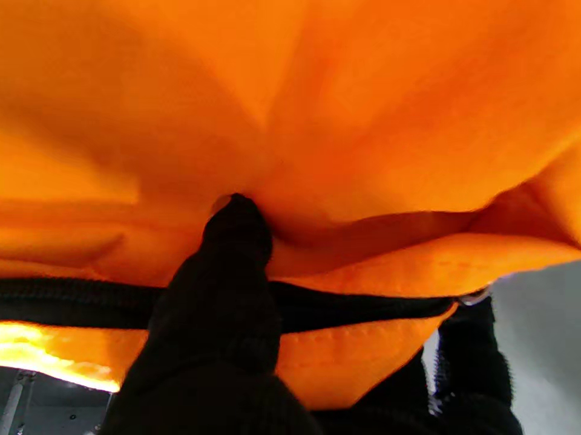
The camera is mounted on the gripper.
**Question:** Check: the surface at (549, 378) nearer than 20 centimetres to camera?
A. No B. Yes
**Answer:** A.

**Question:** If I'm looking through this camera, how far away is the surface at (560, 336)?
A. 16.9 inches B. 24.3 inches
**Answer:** A.

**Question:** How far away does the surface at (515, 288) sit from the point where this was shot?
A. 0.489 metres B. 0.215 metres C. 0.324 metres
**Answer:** A.

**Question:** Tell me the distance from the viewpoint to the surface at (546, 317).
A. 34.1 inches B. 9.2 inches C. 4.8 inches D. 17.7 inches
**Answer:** D.

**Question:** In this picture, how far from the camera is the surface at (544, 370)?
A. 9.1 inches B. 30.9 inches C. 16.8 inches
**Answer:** C.

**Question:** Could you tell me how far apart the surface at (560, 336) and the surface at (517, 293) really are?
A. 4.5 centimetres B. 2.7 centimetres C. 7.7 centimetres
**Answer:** C.

